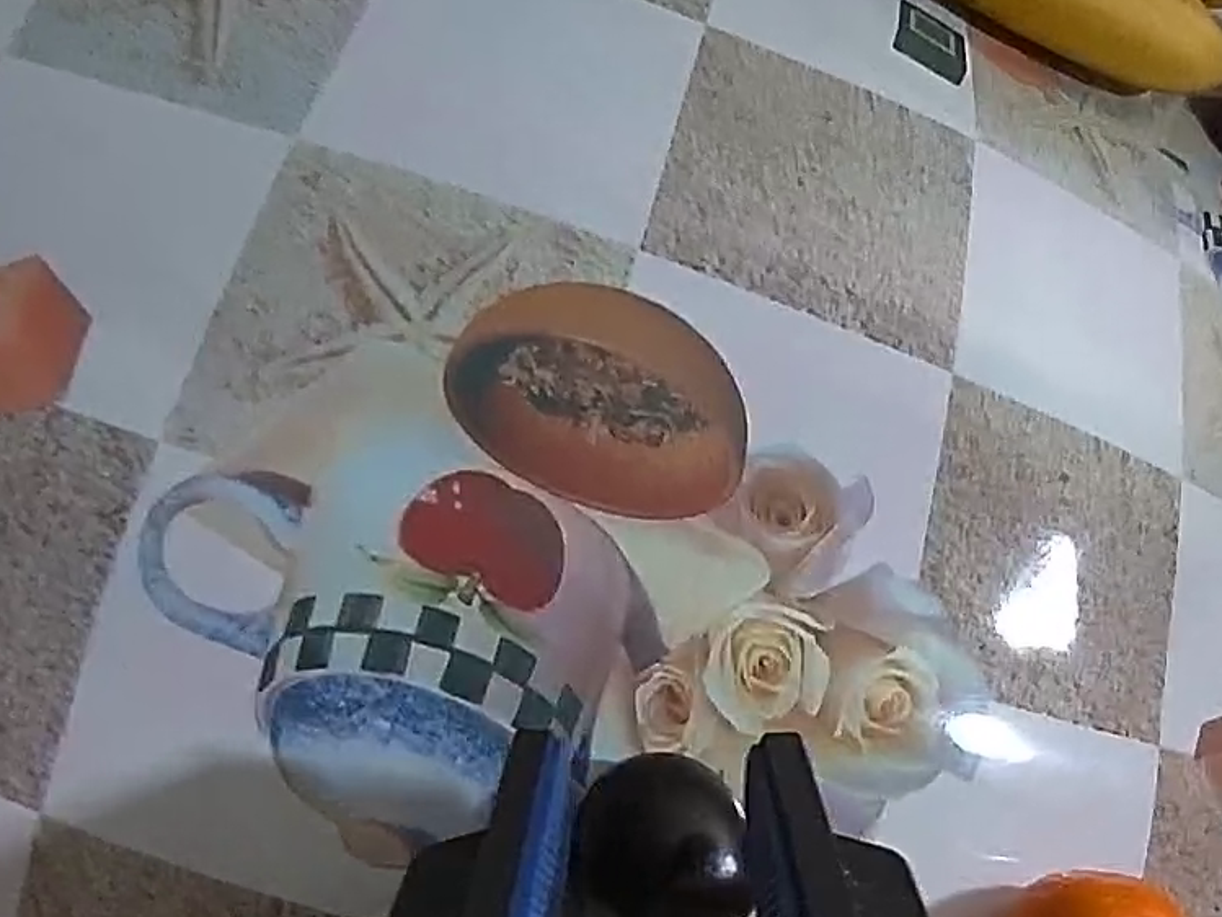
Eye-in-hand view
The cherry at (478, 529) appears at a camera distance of 15.9 centimetres.
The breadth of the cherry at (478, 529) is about 1.7 centimetres.
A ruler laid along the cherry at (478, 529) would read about 2.7 centimetres.
